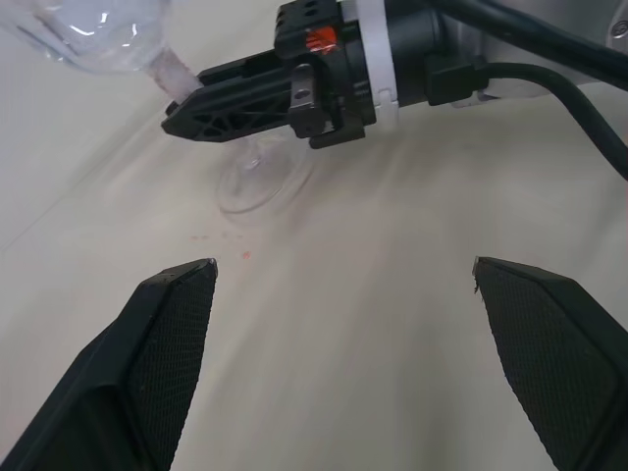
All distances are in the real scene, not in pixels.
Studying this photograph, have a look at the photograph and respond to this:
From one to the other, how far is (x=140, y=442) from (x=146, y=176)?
227mm

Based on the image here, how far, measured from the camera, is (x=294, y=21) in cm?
15.7

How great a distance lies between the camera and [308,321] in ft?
0.61

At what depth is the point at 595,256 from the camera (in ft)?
0.56

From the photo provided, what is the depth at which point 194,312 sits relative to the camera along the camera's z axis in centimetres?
8.5

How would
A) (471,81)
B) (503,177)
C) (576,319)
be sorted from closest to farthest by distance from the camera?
(576,319), (471,81), (503,177)

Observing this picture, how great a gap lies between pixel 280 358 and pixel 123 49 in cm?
14.6

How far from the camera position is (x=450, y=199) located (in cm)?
20.4

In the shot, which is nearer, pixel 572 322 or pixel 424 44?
pixel 572 322

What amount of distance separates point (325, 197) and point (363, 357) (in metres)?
0.10

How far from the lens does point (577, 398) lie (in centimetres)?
6.4

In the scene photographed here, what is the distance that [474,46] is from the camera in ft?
0.47

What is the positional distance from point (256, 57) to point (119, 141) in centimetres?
15.9

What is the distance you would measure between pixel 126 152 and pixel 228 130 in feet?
0.44

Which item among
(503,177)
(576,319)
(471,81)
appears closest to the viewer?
(576,319)

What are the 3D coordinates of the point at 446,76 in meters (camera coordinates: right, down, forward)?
(0.051, -0.061, 0.144)

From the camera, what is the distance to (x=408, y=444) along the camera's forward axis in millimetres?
139

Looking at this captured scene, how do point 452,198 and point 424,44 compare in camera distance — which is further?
point 452,198

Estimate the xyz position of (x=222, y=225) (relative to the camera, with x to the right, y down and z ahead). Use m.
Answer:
(-0.053, -0.008, 0.226)

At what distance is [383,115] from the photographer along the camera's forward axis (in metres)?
0.17

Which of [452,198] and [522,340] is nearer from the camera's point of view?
[522,340]

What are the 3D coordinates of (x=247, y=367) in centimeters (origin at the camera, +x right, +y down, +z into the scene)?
(-3.0, 5.9, 17.6)

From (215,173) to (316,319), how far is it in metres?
0.12
